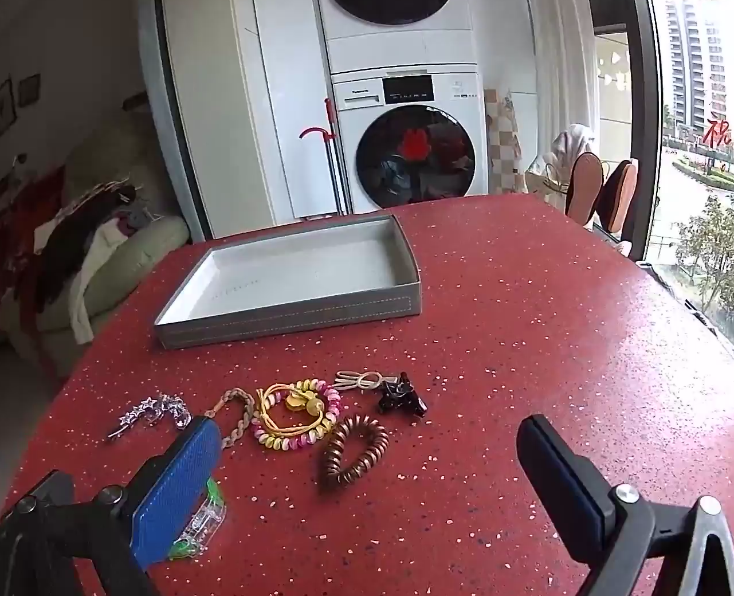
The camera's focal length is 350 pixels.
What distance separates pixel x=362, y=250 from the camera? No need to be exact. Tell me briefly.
Measured from the camera, pixel x=362, y=250 is 491 mm away.
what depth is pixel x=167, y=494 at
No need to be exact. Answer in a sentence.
The estimated depth of pixel x=167, y=494 from the camera is 67 mm.
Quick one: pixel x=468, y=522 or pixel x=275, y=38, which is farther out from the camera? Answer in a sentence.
Comparing pixel x=468, y=522 and pixel x=275, y=38, the more distant object is pixel x=275, y=38.
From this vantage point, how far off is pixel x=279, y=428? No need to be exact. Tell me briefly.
Looking through the camera, pixel x=279, y=428 is about 236 mm away.
